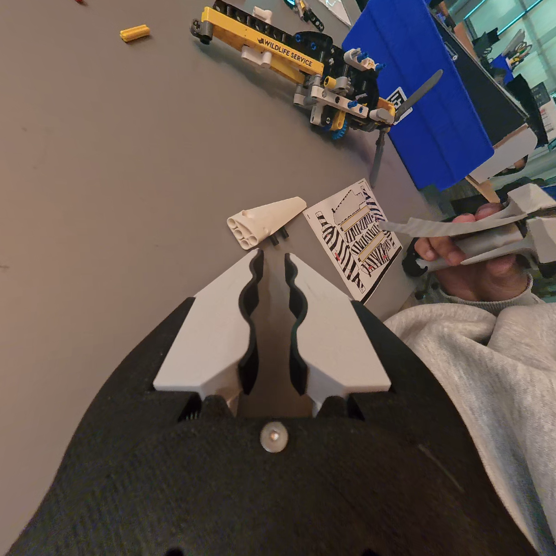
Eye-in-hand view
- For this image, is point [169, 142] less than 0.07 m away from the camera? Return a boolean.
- False
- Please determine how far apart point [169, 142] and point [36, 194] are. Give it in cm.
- 7.6 cm.
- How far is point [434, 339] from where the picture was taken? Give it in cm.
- 16.1 cm.
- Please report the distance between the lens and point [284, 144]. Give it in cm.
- 21.8 cm.
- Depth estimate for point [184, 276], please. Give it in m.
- 0.131 m.
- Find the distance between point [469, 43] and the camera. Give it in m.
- 1.150 m.
